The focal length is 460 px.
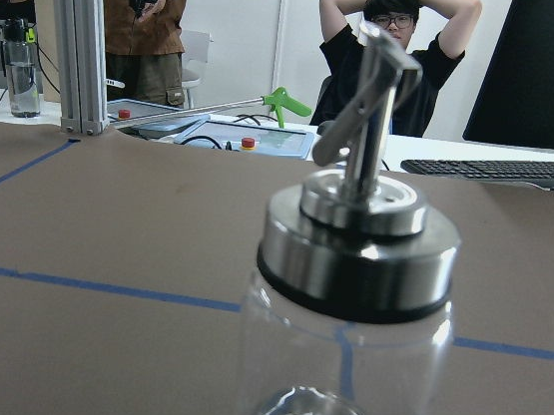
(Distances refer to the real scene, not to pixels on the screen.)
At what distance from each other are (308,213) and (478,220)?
19.93 inches

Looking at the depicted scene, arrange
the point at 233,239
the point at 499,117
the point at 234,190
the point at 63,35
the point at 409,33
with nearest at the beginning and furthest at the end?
the point at 233,239 → the point at 234,190 → the point at 63,35 → the point at 499,117 → the point at 409,33

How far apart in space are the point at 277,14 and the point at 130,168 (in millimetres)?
2031

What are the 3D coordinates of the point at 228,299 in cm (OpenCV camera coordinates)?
(-3.9, 7.3, 36.2)

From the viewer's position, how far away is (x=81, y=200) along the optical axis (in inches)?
19.72

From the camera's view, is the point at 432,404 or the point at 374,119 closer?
the point at 374,119

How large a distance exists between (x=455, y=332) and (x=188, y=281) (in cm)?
21.3

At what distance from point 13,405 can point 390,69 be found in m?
0.264

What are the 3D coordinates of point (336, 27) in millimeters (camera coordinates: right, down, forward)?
(237, -717, 1849)

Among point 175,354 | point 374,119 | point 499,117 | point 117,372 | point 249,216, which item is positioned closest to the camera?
point 374,119

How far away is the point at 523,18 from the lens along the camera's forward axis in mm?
703

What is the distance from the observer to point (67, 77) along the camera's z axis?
67.1 cm

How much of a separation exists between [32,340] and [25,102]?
1.049m

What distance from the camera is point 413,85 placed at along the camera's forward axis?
0.112 m

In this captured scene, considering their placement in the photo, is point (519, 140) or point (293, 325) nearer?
point (293, 325)

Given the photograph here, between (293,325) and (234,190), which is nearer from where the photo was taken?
(293,325)

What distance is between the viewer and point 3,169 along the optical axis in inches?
22.00

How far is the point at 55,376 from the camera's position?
0.271 metres

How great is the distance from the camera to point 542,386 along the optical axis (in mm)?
311

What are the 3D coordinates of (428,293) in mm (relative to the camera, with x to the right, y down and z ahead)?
(37, 21, 112)

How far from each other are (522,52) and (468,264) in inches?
17.45

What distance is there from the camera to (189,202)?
1.724ft

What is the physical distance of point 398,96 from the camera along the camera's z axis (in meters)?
0.112
